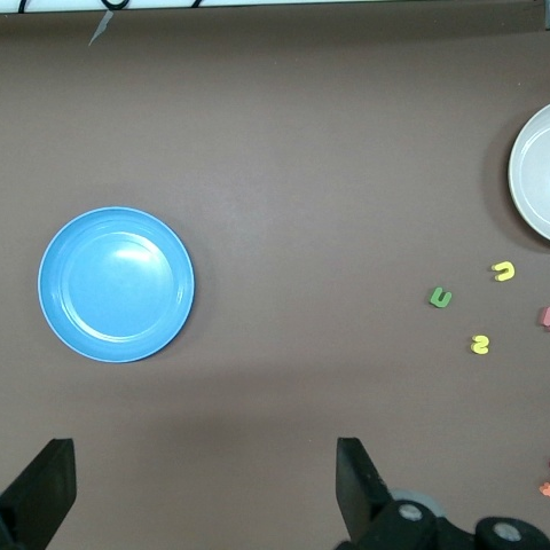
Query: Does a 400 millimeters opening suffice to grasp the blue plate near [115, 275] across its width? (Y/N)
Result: Y
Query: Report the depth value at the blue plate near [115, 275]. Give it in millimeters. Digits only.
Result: 577
